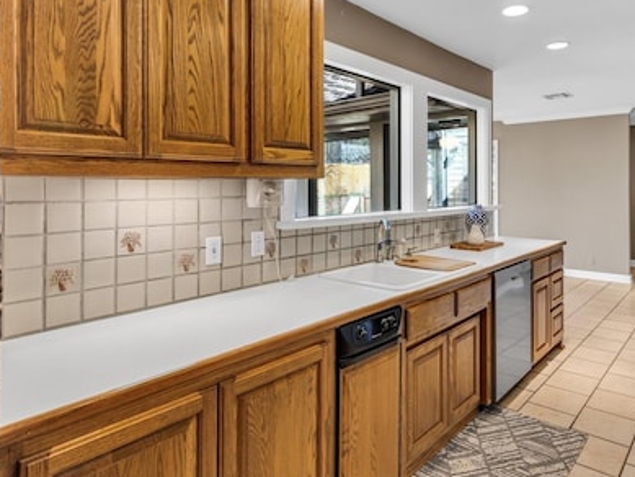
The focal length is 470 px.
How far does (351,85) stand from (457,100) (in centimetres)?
114

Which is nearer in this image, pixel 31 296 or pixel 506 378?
pixel 31 296

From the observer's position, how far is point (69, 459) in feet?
3.80

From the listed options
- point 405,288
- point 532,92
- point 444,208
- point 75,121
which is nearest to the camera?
point 75,121

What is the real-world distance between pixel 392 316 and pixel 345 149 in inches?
54.9

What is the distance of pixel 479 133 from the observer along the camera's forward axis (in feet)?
12.8

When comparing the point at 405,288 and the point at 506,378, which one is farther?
the point at 506,378

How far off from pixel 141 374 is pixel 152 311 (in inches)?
24.5

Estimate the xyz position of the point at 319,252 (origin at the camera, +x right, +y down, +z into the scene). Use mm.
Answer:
(25, 66, 2517)

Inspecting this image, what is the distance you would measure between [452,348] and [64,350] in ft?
5.44

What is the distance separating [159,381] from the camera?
49.8 inches

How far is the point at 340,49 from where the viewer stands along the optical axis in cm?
254

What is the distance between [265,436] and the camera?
1524 millimetres

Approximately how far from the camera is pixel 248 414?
1.48 meters

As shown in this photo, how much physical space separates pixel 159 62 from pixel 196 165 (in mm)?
344

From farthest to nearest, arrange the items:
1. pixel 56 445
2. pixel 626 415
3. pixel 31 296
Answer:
pixel 626 415 > pixel 31 296 > pixel 56 445

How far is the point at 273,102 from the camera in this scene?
1.85 metres

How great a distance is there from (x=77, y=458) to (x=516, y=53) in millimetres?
3608

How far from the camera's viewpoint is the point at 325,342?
1682 mm

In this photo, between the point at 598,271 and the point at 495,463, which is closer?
the point at 495,463

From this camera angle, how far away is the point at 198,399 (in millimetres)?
1347

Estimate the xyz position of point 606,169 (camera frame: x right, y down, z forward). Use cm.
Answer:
(394, -93, 579)

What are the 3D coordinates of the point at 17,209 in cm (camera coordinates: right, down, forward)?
(-89, -10, 159)
